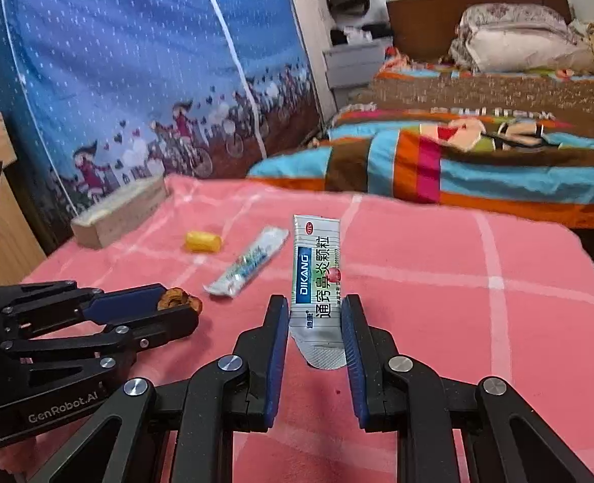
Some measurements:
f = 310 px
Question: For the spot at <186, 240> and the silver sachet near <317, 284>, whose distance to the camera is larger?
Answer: the spot at <186, 240>

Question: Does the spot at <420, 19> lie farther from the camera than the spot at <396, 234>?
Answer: yes

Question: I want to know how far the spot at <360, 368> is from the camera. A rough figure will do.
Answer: ~79mm

